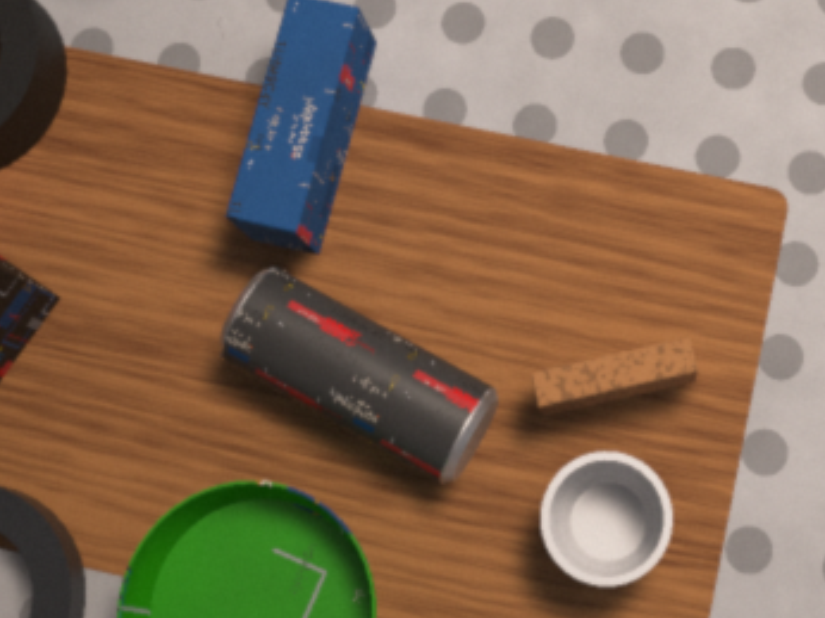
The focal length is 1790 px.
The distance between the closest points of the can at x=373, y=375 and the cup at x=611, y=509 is 4.4 cm.
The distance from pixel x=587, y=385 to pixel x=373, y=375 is 10.3 cm.
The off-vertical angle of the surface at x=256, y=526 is 90 deg.
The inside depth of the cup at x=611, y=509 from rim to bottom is 4.7 cm.
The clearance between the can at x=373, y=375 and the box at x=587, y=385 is 1.9 cm.
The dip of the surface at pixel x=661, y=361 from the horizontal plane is 0 deg.
